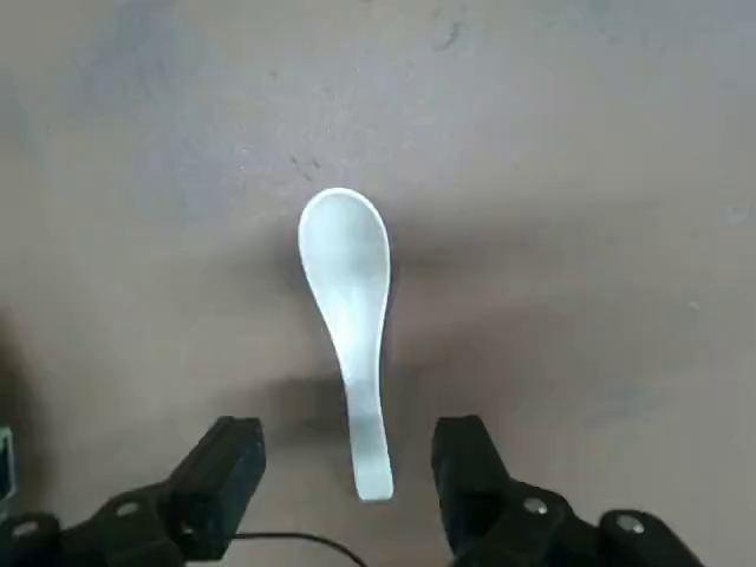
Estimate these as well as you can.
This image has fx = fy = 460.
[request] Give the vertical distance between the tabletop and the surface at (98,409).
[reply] roughly 0.0cm
